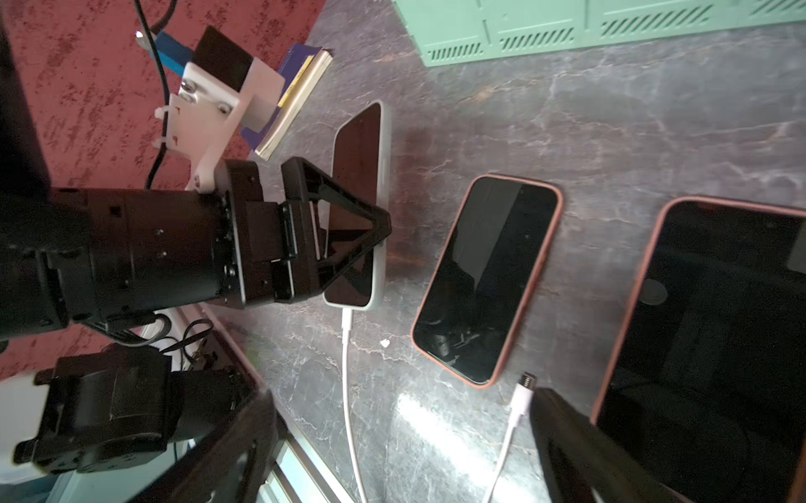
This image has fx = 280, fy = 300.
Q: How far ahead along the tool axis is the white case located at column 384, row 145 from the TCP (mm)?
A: Around 159 millimeters to go.
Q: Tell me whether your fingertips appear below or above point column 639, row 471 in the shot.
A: The fingertips appear above point column 639, row 471 in the shot.
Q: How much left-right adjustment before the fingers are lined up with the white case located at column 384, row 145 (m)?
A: Best guess: 0.012 meters to the left.
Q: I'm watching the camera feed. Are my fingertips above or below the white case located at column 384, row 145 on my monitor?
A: The fingertips appear below the white case located at column 384, row 145 in the photo.
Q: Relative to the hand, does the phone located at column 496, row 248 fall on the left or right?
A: Looks like right.
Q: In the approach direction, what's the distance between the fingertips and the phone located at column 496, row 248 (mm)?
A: 138 millimeters more.
